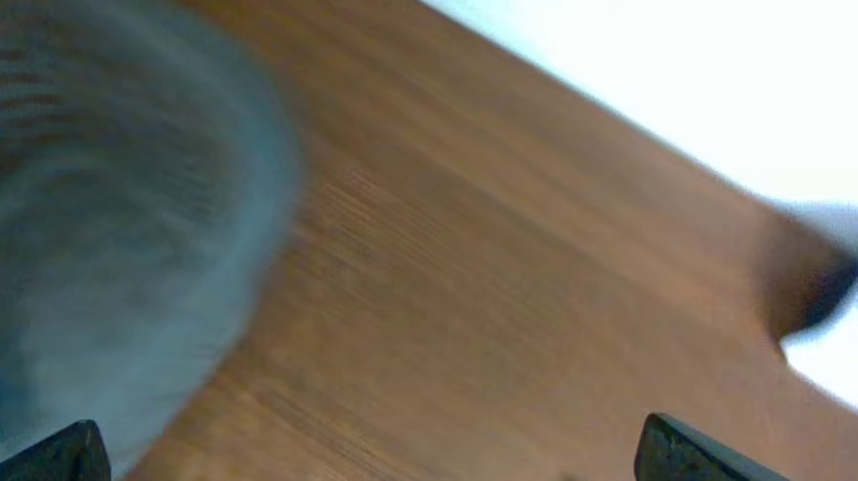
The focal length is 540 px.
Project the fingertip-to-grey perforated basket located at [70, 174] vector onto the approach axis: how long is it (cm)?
about 35.5 cm
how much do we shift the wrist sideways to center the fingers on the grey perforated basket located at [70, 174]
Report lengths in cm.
25.2 cm left
